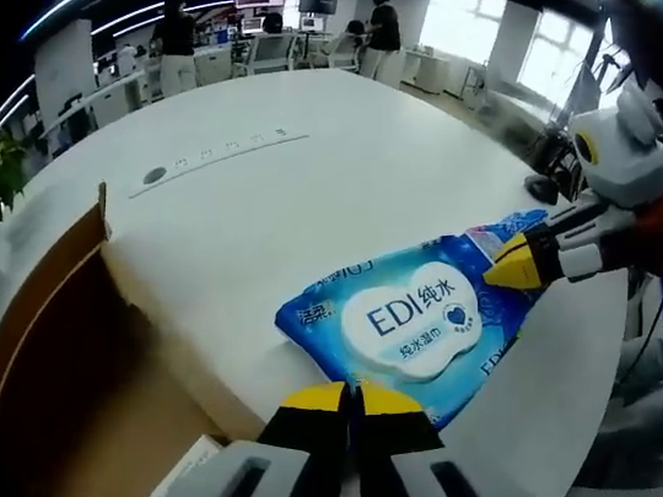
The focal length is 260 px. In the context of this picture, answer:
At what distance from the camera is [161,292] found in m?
0.194

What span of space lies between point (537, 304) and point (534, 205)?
0.228 metres

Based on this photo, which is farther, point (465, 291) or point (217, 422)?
point (465, 291)

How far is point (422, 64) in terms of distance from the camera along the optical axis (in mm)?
3180

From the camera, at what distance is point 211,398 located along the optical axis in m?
0.142

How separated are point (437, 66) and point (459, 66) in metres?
0.444

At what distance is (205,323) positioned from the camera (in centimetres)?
18.1

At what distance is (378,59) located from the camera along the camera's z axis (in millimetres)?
2401

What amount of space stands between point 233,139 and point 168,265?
0.255m

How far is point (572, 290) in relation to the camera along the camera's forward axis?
0.224 metres

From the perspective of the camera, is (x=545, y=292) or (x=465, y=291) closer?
(x=465, y=291)

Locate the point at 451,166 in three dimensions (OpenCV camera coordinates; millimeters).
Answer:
(191, -137, 374)

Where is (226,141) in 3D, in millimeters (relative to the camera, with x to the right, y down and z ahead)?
(-174, -175, 374)

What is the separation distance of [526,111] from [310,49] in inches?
100.34

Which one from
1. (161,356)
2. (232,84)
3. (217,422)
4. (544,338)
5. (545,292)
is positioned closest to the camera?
(217,422)

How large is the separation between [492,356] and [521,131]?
7.189 ft

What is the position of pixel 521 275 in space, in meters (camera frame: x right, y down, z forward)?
(0.134, 0.017, 0.147)

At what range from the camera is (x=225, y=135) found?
0.389m

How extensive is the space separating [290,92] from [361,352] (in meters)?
0.639

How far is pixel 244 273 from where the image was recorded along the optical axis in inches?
8.44

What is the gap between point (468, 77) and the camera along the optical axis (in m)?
3.043

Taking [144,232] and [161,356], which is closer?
[161,356]

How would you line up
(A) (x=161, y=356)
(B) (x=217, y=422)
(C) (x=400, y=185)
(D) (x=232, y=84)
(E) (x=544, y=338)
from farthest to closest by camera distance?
1. (D) (x=232, y=84)
2. (C) (x=400, y=185)
3. (E) (x=544, y=338)
4. (A) (x=161, y=356)
5. (B) (x=217, y=422)
